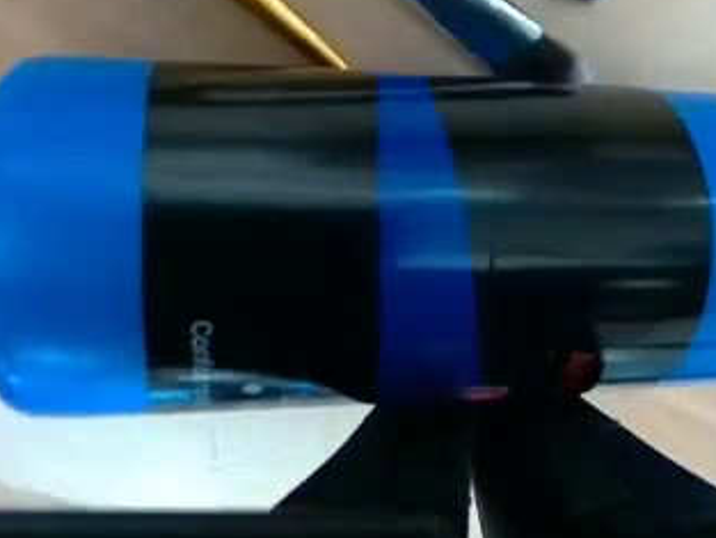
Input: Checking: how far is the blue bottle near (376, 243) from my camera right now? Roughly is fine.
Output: 7 cm
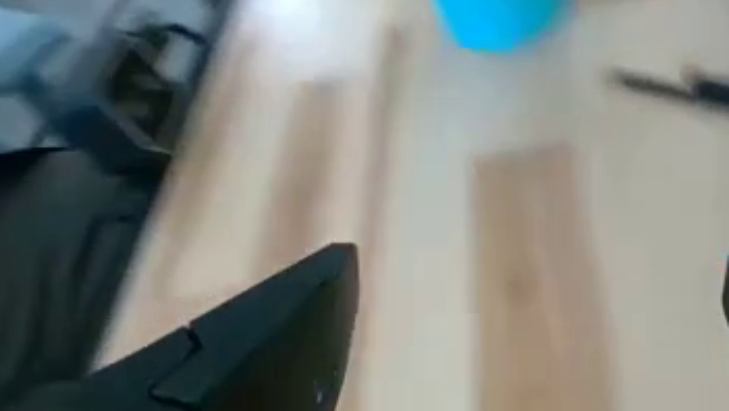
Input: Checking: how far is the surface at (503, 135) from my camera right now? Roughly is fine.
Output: 25 cm
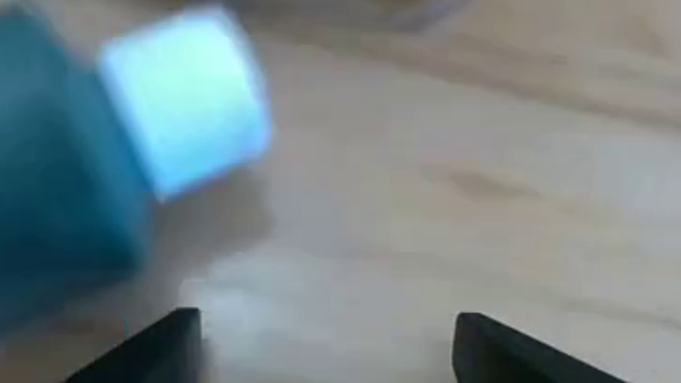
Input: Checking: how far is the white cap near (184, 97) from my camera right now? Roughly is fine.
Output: 9 cm
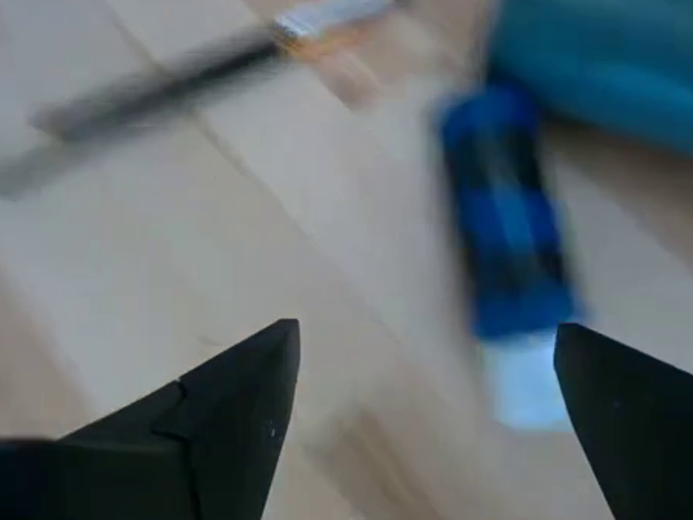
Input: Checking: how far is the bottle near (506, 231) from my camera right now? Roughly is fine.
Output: 14 cm
